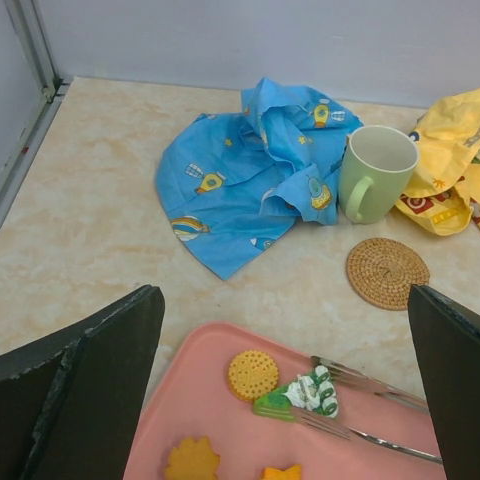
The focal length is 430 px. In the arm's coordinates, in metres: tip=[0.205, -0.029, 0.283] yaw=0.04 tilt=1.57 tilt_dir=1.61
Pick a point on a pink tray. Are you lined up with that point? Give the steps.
Pink tray: pixel (193, 409)
Going straight down, the gripper lands at: (244, 472)
Error right in the picture ≈ -0.048 m
Error up in the picture ≈ 0.048 m
Picture right, in the arm's axes = (cos(yaw), sin(yaw)) = (cos(0.04), sin(0.04)) = (0.999, 0.040)
Picture up, in the arm's axes = (-sin(yaw), cos(yaw)) = (-0.040, 0.999)
Move = error right · picture right + error up · picture up = -0.048 · (0.999, 0.040) + 0.048 · (-0.040, 0.999) = (-0.050, 0.046) m
Target = tip + move = (0.205, -0.029) + (-0.050, 0.046) = (0.155, 0.017) m
Length of the move = √((-0.050)² + 0.046²) = 0.068 m
Lined up (within 0.02 m)? 0.068 ≥ 0.02, so no
